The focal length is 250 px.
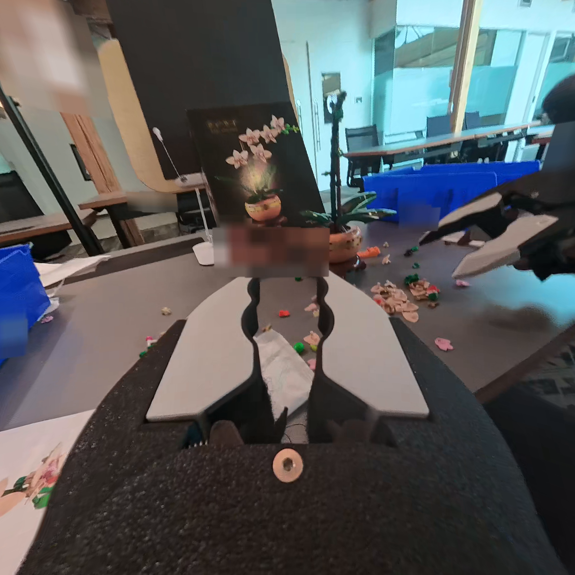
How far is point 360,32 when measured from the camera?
459.5 centimetres

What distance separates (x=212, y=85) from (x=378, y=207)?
432mm

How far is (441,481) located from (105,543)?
0.059 meters

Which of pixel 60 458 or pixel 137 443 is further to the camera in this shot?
pixel 60 458

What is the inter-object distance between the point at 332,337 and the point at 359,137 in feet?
11.997

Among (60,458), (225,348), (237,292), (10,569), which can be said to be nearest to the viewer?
(225,348)

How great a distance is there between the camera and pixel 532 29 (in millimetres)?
4680

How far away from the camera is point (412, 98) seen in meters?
4.954

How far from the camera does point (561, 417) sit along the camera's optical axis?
10.86 inches

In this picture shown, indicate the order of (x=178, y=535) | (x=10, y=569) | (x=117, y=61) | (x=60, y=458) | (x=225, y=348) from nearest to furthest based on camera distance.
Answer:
(x=178, y=535)
(x=225, y=348)
(x=10, y=569)
(x=60, y=458)
(x=117, y=61)

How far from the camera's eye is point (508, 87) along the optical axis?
5001mm

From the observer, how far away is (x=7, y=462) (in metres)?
0.192

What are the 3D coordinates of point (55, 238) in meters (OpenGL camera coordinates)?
(-1.408, 0.294, -1.536)

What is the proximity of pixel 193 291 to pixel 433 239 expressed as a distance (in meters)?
0.359

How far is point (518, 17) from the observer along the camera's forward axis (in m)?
4.523

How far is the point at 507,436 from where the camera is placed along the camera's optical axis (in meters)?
0.268

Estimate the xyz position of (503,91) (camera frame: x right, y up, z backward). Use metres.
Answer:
(4.252, 3.850, -5.007)

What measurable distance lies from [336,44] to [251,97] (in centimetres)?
566.8

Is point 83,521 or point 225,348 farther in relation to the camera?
point 225,348

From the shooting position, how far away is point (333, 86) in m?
4.759

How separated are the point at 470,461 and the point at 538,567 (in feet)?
0.050

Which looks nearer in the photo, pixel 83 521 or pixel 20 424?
pixel 83 521

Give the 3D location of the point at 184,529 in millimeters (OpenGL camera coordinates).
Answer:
(-17, -40, -41)
